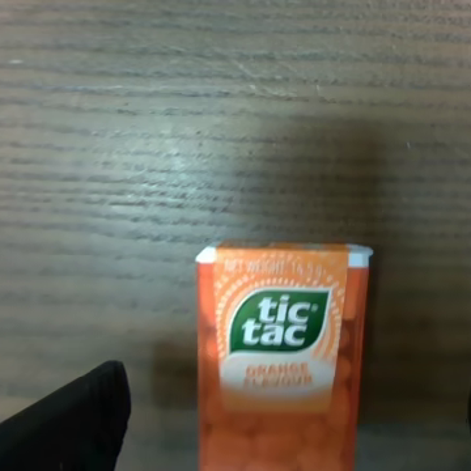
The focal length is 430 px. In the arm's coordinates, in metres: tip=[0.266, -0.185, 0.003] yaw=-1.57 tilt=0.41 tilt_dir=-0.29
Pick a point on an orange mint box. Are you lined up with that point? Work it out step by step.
Orange mint box: at (280, 289)
Going straight down, the gripper lands at: (288, 370)
Gap right in the picture ~ -0.003 m
Gap up in the picture ~ 0.025 m
Picture right, in the arm's axes = (cos(yaw), sin(yaw)) = (cos(-1.57), sin(-1.57)) = (0.001, -1.000)
Picture up, in the arm's axes = (-sin(yaw), cos(yaw)) = (1.000, 0.001)
Move = gap right * picture right + gap up * picture up = -0.003 * (0.001, -1.000) + 0.025 * (1.000, 0.001) = (0.025, 0.003) m
New position = tip + move = (0.266, -0.185) + (0.025, 0.003) = (0.291, -0.182) m
Length of the move = sqrt(0.025**2 + 0.003**2) = 0.025 m
Lined up (within 0.02 m)? 0.025 >= 0.02, so no
